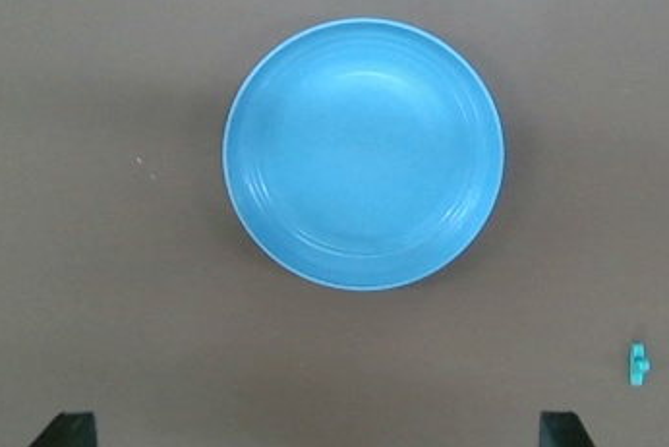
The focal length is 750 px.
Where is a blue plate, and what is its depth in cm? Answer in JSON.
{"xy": [364, 132], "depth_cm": 54.2}
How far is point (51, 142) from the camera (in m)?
0.547
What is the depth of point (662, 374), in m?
0.595
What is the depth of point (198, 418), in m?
0.597
